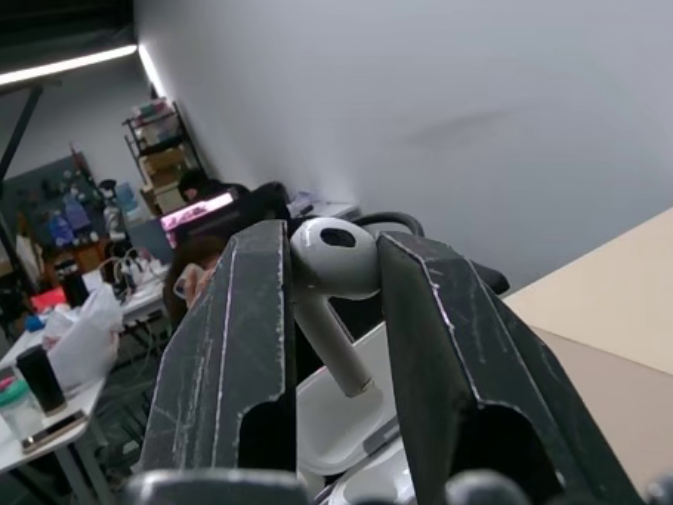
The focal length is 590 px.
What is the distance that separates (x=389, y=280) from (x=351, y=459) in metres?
0.508

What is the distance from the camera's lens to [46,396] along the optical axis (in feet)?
4.715

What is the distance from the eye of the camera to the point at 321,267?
97 millimetres

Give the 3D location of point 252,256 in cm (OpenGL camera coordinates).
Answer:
(-1.1, -0.1, -7.8)

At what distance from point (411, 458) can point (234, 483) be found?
38 millimetres

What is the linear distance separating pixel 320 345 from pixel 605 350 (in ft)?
1.768

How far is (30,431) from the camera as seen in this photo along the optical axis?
1402 millimetres

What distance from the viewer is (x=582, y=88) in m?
0.949

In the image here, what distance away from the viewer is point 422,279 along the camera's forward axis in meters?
0.077

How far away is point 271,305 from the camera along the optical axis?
0.069 meters

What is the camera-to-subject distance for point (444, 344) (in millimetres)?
67

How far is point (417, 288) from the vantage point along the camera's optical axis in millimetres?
77

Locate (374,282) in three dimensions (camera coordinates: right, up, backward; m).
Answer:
(0.006, -0.005, -0.100)

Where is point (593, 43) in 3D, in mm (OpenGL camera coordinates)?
(388, 316, -895)

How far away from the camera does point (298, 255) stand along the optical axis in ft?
0.324
